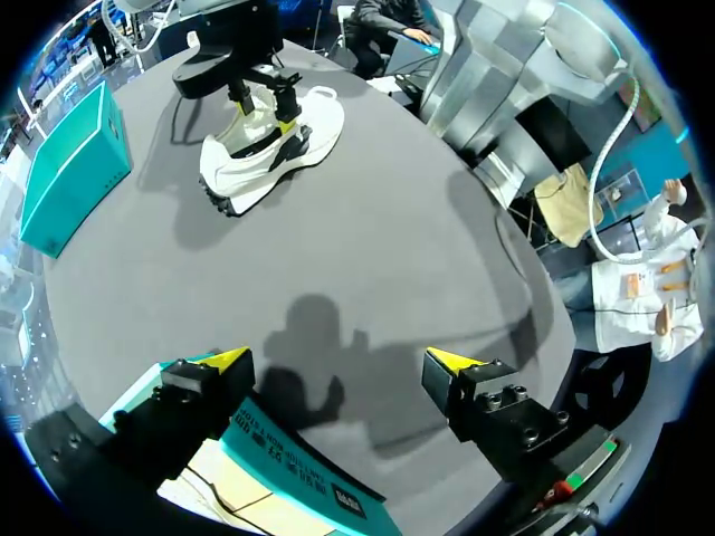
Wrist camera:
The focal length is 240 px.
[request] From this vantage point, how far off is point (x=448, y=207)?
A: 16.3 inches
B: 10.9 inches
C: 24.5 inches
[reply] A: 16.3 inches
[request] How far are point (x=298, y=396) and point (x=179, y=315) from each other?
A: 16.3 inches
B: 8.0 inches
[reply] B: 8.0 inches
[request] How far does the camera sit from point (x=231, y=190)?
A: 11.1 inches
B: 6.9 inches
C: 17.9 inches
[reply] A: 11.1 inches
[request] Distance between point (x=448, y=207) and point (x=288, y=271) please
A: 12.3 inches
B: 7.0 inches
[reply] A: 12.3 inches
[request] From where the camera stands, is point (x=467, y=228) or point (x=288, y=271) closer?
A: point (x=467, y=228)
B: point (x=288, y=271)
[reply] B: point (x=288, y=271)
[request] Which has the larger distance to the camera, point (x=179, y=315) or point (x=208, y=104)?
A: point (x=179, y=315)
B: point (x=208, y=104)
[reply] B: point (x=208, y=104)
